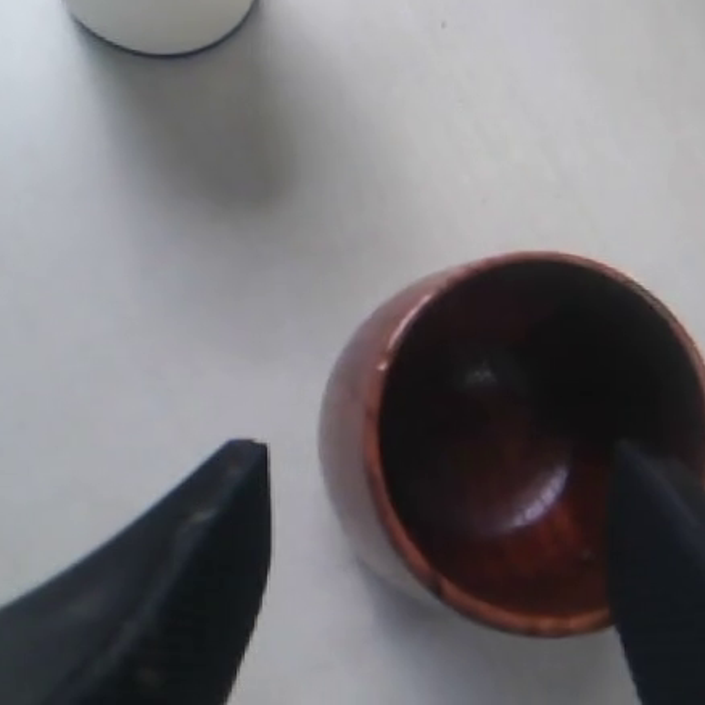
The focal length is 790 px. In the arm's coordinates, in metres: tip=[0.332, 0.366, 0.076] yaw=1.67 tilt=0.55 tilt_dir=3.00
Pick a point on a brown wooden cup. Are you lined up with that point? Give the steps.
Brown wooden cup: at (485, 395)
Going straight down, the gripper lands at: (394, 468)
Gap right in the image: about 0.022 m
Gap up in the image: about 0.019 m
Image right, in the arm's axes = (cos(yaw), sin(yaw)) = (cos(1.67), sin(1.67)) = (-0.099, 0.995)
Image up, in the arm's axes = (-sin(yaw), cos(yaw)) = (-0.995, -0.099)
Move = gap right * image right + gap up * image up = 0.022 * (-0.099, 0.995) + 0.019 * (-0.995, -0.099) = (-0.021, 0.020) m
New position = tip + move = (0.332, 0.366) + (-0.021, 0.020) = (0.311, 0.386) m
Distance to move = sqrt((-0.021)^2 + 0.020^2) = 0.029 m
Lined up (within 0.02 m)? 0.029 >= 0.02, so no
